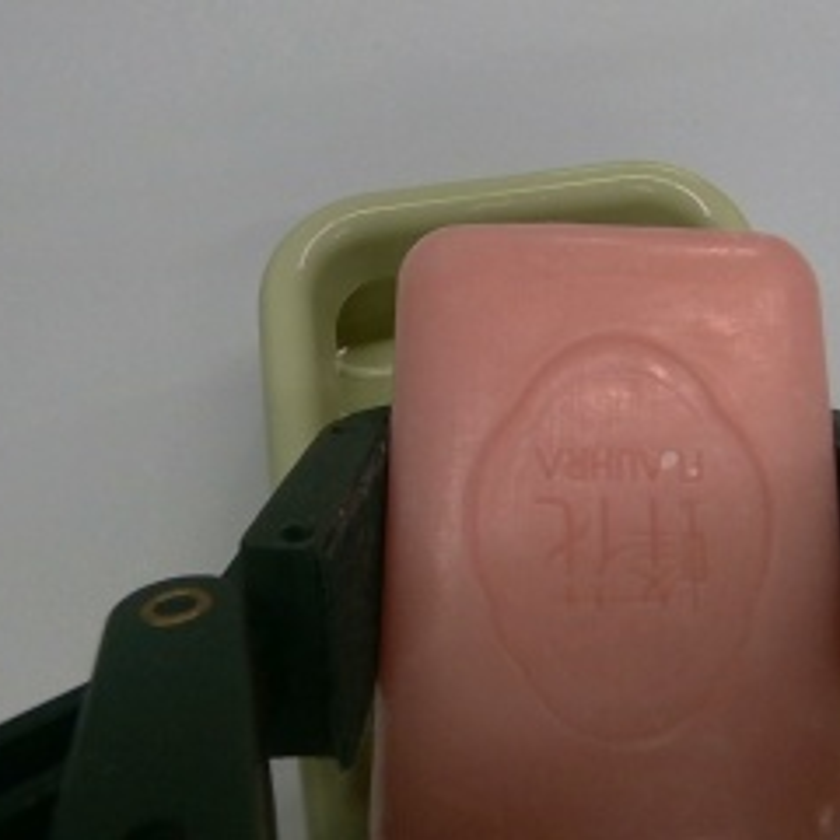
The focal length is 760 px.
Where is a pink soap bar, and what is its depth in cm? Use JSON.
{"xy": [617, 687], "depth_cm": 7.5}
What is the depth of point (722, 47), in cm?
18.9
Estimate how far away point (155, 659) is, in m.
0.059
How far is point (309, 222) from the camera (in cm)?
12.6
